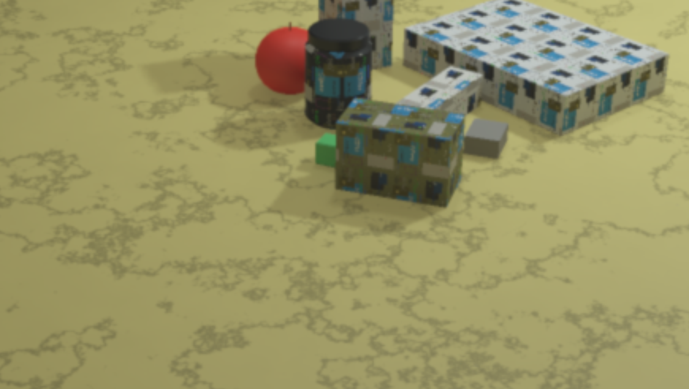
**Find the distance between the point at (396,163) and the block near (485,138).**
The actual distance between the point at (396,163) and the block near (485,138) is close to 0.5 feet.

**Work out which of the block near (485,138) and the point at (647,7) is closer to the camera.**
Measured from the camera, the closer of the block near (485,138) and the point at (647,7) is the block near (485,138).

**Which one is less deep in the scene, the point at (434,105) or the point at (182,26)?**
Comparing the point at (434,105) with the point at (182,26), the nearer to the camera is the point at (434,105).

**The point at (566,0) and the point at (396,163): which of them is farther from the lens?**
When the point at (566,0) and the point at (396,163) are compared by camera distance, the farther is the point at (566,0).

